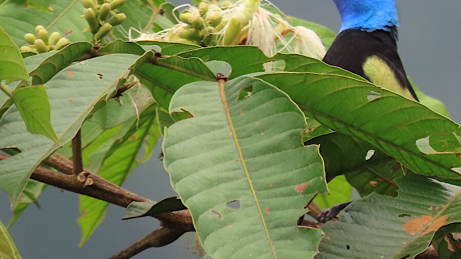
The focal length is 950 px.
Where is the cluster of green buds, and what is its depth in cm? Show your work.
Location: (239, 25)
Edge pixels: (141, 33), (316, 35)
Size in the image = √((316 − 141)² + (35 − 33)²) = 175 px
Real size ≈ 5.6 cm
Depth = focal length × real size / size in the image = 950 × 5.6 / 175 = 30.4 cm
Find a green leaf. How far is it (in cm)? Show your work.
Location: (119, 167)
Edge pixels: (80, 244), (154, 107)
Size in the image = √((154 − 80)² + (244 − 107)²) = 156 px
Real size ≈ 5.4 cm
Depth = focal length × real size / size in the image = 950 × 5.4 / 156 = 32.9 cm
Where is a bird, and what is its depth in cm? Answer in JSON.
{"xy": [364, 25], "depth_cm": 41.0}
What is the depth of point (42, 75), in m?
0.229
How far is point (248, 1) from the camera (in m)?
0.305
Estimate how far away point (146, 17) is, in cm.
30.5
